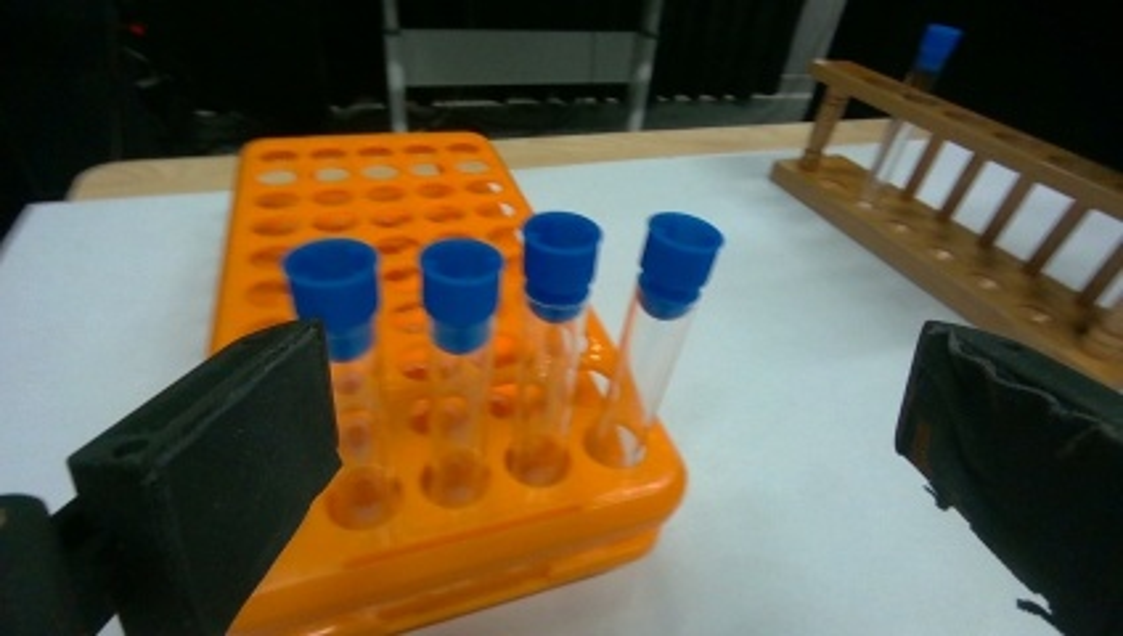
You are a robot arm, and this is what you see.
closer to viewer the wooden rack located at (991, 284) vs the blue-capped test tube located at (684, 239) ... The blue-capped test tube.
